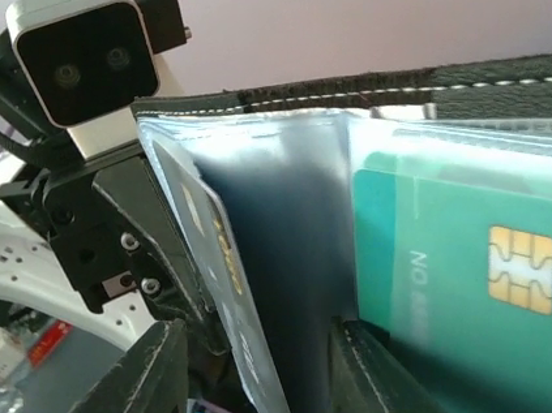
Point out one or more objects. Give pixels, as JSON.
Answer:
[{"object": "teal-green chipped credit card", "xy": [469, 300]}, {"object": "clear plastic sleeve", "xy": [245, 314]}]

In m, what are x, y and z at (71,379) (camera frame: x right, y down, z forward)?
(-0.312, 0.263, 0.786)

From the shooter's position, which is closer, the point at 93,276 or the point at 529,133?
the point at 529,133

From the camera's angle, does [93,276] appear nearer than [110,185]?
No

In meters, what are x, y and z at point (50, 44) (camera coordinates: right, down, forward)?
(-0.076, -0.054, 0.164)

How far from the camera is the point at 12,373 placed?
34.26 inches

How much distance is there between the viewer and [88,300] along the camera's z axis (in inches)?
8.67

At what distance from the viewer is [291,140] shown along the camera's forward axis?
90mm

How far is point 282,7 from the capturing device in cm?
62.7

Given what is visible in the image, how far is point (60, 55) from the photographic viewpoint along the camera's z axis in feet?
0.55

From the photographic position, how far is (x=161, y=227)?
0.17 metres

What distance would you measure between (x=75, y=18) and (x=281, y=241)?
11.5cm

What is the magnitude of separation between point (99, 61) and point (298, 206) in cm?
11.7

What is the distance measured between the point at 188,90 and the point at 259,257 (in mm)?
620

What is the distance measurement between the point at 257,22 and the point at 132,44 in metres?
0.49

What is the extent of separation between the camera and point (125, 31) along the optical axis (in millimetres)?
173

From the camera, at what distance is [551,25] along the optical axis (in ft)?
2.24

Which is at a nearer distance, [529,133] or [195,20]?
[529,133]
